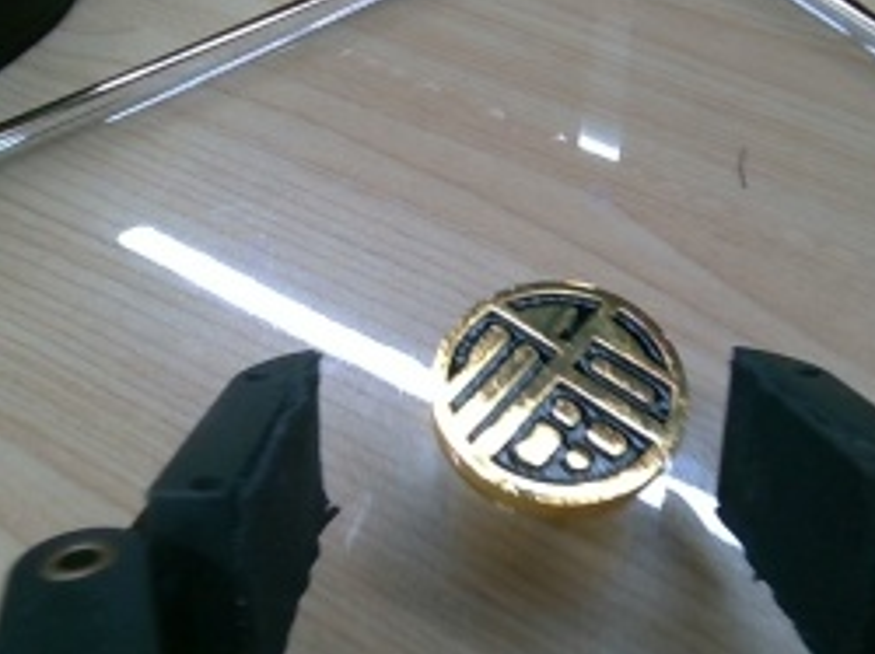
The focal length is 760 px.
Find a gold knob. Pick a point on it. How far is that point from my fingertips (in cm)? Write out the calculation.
Where the fingertips would meet: pixel (517, 393), depth ≈ 11.2 cm
Gold knob: pixel (558, 396), depth ≈ 10.0 cm
Forward = object depth − fingertip depth = 10.0 − 11.2 = -1.2 cm
Right of the fingertips ≈ 0.4 cm
Down from the fingertips ≈ 0.0 cm
Total distance = √(forward² + right² + down²) = √((-1.2)² + 0.4² + 0.0²) = 1.3 cm
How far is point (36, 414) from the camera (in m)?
0.130
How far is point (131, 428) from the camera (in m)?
0.128
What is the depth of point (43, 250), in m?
0.150
